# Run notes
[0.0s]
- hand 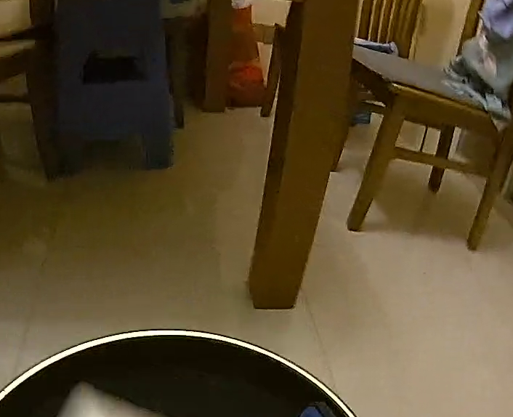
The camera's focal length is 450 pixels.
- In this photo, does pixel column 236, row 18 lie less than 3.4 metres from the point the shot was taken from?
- yes
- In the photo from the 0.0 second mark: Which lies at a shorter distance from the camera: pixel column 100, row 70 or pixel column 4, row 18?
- pixel column 100, row 70
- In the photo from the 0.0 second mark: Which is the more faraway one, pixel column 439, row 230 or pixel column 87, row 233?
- pixel column 439, row 230
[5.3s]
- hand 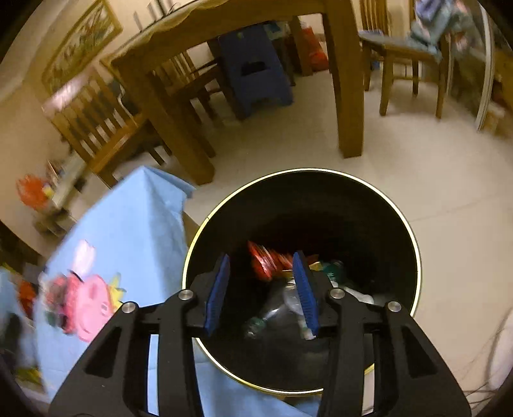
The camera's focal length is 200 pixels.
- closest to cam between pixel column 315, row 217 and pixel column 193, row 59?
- pixel column 315, row 217
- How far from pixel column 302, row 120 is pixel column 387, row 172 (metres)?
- about 0.60 metres
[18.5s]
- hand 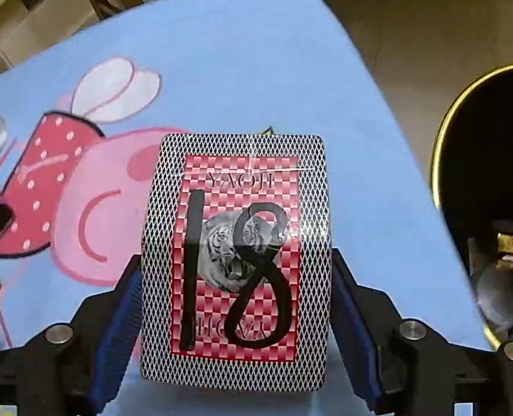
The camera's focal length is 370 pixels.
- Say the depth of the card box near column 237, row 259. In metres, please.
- about 0.10 metres
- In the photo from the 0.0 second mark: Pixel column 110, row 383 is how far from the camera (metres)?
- about 0.27 metres
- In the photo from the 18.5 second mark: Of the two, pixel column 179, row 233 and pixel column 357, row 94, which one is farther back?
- pixel column 357, row 94
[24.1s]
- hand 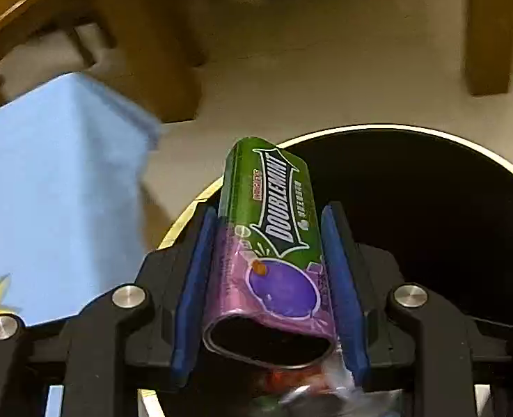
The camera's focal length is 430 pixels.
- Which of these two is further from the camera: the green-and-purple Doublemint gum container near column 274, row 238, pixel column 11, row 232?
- pixel column 11, row 232
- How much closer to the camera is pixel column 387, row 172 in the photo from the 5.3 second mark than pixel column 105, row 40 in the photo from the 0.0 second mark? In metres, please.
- 0.50 metres
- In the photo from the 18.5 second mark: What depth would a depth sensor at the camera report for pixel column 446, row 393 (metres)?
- about 0.06 metres
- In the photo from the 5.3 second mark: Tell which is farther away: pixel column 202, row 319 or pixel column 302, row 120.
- pixel column 302, row 120
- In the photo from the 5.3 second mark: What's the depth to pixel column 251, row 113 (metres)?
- about 1.31 metres
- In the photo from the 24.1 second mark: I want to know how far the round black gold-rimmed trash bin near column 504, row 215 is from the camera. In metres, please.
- about 0.24 metres
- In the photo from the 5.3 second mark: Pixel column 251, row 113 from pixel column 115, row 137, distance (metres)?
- about 0.92 metres
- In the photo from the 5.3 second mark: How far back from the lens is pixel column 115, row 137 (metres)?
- about 0.77 metres
